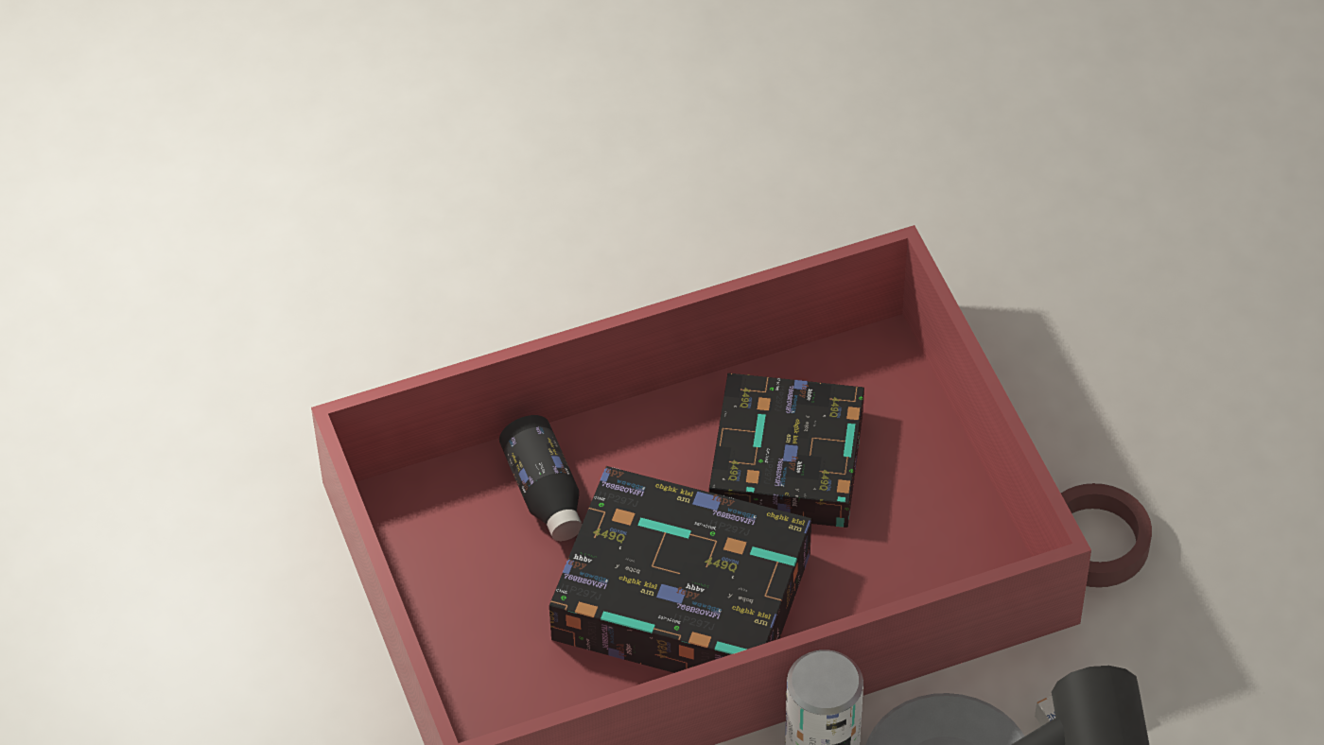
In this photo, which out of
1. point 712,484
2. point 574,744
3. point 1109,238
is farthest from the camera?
point 1109,238

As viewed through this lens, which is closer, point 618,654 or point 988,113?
point 618,654

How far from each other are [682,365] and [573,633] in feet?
1.04

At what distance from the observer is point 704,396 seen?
3358 mm

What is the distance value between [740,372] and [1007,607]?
0.40 metres

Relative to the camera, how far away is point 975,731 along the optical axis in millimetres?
3122

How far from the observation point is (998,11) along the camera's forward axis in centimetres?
365.9

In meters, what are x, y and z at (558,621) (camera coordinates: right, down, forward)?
(-0.093, 0.225, 3.163)

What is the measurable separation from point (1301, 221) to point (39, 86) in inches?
50.89

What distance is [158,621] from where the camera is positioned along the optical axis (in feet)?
10.55

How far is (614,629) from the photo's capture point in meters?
3.14

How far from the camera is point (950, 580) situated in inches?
127.03

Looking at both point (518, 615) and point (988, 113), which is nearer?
point (518, 615)

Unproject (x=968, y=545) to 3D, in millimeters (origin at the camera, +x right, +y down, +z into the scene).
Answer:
(285, 161, 3250)

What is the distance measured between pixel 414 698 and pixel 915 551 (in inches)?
19.42

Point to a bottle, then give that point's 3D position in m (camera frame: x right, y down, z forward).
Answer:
(542, 475), at (-0.111, 0.095, 3.243)

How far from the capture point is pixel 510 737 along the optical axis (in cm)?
299.5

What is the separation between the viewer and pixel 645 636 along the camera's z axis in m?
3.14
